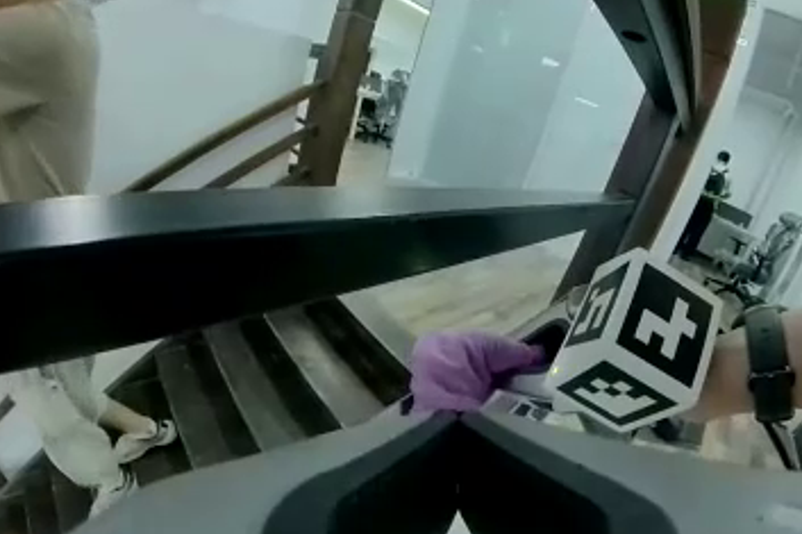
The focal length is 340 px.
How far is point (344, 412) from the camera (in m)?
0.977
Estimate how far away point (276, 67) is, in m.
1.278
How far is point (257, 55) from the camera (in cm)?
120.4
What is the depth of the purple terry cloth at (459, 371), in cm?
31.5
